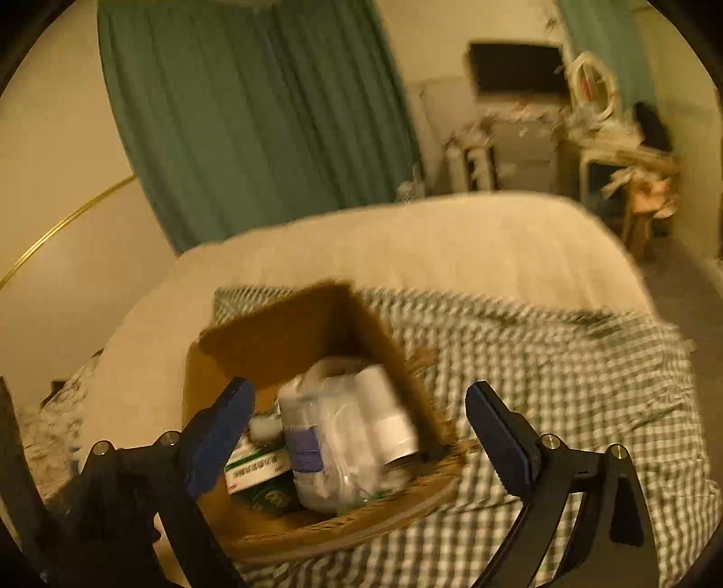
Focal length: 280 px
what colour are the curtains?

the curtains are a bluish green.

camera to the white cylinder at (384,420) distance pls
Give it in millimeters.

I'd say 214 millimetres.

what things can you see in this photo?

there's an open box with packaged items in it, a checked cloth, a bed, curtains, a dark screen, a mirror and some furniture at the back.

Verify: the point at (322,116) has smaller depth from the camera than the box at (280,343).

Nope.

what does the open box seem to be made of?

it looks like it's made of cardboard.

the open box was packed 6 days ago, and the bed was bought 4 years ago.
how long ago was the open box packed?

6 days ago

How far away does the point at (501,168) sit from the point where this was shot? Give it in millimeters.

Estimated at 1486 millimetres.

